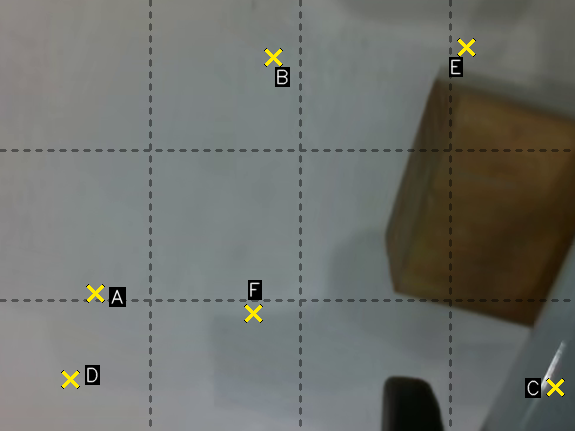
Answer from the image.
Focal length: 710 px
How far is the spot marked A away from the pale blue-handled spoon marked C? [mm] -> 96 mm
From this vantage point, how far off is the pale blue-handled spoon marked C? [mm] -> 104 mm
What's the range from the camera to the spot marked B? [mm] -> 139 mm
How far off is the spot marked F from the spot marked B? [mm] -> 54 mm
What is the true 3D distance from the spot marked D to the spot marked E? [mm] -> 110 mm
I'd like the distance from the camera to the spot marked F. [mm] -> 154 mm
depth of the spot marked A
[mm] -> 155 mm
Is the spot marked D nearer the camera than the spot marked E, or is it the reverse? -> The spot marked E
